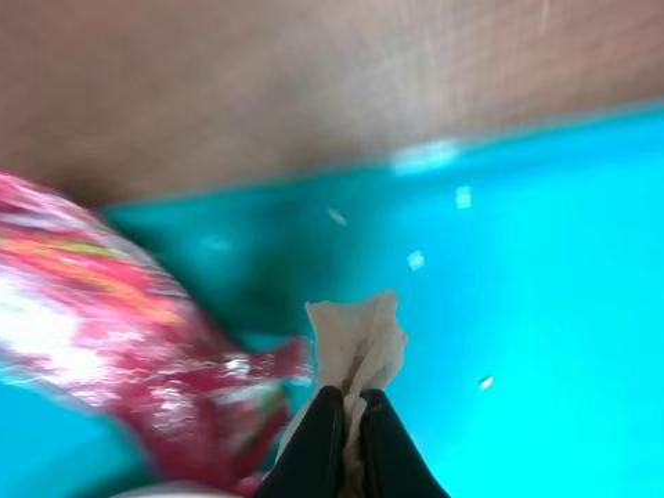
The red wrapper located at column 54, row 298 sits 110 mm from the gripper's fingertips.
